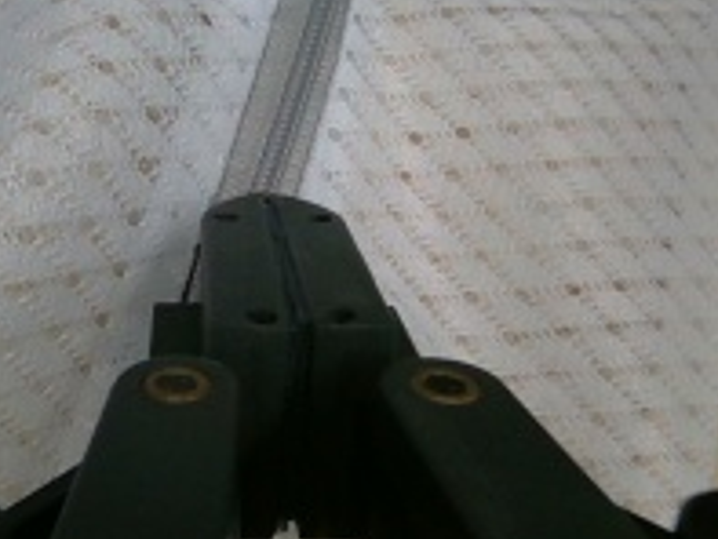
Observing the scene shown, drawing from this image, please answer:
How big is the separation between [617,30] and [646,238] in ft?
0.127

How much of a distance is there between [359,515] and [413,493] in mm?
14

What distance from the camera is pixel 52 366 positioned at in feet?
0.326

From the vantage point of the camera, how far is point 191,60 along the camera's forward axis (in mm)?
117

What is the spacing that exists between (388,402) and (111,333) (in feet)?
0.165

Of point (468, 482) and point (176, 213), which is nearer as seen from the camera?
point (468, 482)

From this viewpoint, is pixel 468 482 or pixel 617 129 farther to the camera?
pixel 617 129

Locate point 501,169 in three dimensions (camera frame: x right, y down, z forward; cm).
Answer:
(2.2, -1.6, 13.4)

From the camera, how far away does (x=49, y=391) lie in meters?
0.099

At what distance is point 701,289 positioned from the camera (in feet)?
0.467

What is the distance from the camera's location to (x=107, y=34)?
0.112 metres

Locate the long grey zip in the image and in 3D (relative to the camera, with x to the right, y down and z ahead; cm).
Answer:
(260, 129), at (-1.5, -2.1, 11.6)

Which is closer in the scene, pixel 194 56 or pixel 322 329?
pixel 322 329

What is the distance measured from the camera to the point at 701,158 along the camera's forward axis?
15.1 centimetres

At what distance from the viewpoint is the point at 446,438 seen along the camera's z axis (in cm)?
6.4

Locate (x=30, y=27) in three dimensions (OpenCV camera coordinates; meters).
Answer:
(-0.047, -0.035, 0.108)

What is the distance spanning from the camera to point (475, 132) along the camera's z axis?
134 mm

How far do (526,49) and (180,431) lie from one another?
0.104 meters
